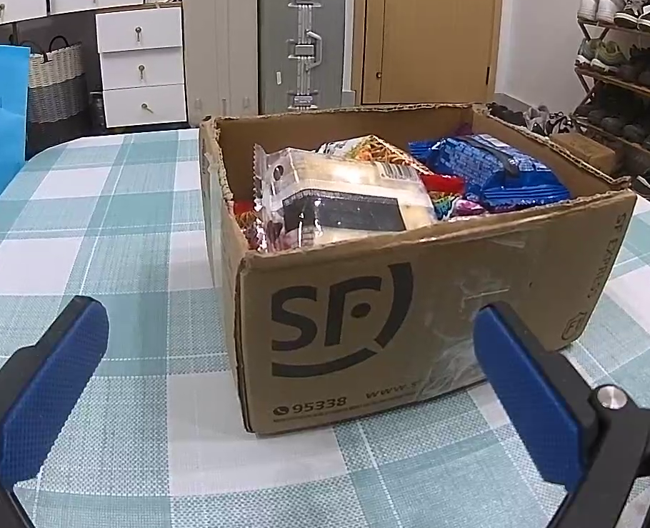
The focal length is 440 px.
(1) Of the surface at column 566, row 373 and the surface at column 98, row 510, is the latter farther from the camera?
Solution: yes
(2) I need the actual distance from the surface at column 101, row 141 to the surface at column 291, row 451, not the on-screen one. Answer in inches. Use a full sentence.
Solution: A string stretched from the surface at column 101, row 141 to the surface at column 291, row 451 would measure 21.6in.
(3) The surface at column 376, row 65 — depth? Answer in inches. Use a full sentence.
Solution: Along the camera's viewing axis, the surface at column 376, row 65 is 99.7in out.
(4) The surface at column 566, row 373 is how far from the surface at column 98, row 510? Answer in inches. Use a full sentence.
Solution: In the real scene, the surface at column 98, row 510 and the surface at column 566, row 373 are separated by 8.3in, point to point.
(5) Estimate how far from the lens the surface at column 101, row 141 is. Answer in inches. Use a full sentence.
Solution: The depth of the surface at column 101, row 141 is 22.7in.
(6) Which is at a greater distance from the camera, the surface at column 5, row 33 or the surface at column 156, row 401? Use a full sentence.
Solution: Of the surface at column 5, row 33 and the surface at column 156, row 401, the camera is farther from the surface at column 5, row 33.
